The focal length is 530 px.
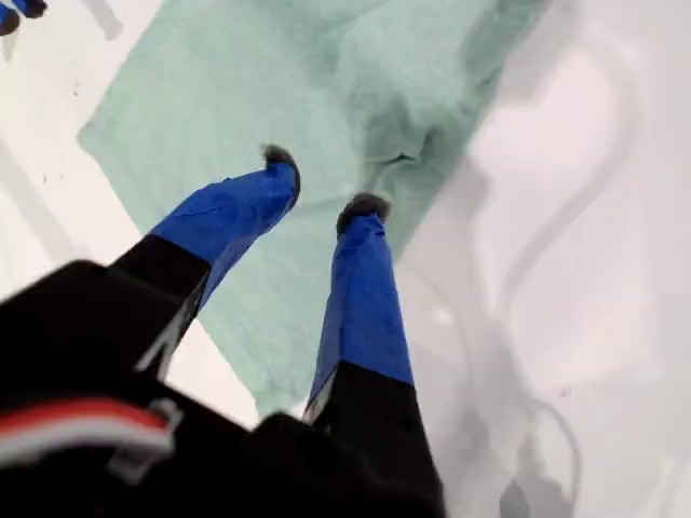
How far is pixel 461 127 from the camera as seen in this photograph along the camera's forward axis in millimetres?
296

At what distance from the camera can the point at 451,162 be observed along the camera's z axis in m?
0.304

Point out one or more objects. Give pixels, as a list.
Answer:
- shirt [323, 65]

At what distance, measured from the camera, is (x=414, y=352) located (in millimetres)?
332

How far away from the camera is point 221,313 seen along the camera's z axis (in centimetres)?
40.8
